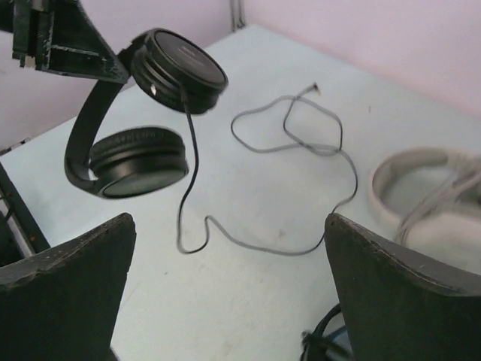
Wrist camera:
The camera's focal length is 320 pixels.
Q: Printed on a clear overhead transparency and flipped over, which side of the small black headphones seen at column 134, row 161 would the white headphones seen at column 471, row 226 show up on, left or right?
(a) left
(b) right
A: a
Q: If a grayscale depth render shows close things white and distant things black, which would be whiter, the white headphones seen at column 471, row 226 or the small black headphones seen at column 134, row 161?
(a) the white headphones
(b) the small black headphones
A: b
Q: If the photo were rotated 180 degrees, which side would the small black headphones seen at column 134, row 161 end up on, right or left?
(a) left
(b) right
A: b
Q: Which half of the frame is the better place to drop a tool that must not touch the white headphones seen at column 471, row 226, right or left?
(a) left
(b) right
A: a
Q: Suppose you list the objects from nearest to farthest relative to the camera. Is the white headphones seen at column 471, row 226 listed earlier than the small black headphones seen at column 134, row 161?
(a) no
(b) yes
A: a
